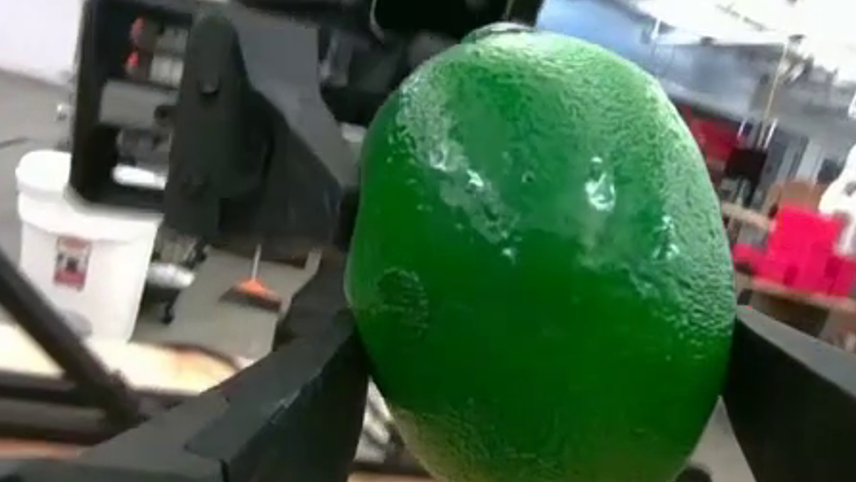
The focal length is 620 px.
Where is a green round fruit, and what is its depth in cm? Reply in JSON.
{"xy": [542, 300], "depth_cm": 8.1}
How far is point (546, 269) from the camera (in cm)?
8.1
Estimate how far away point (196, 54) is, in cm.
15.4
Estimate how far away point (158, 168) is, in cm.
17.7
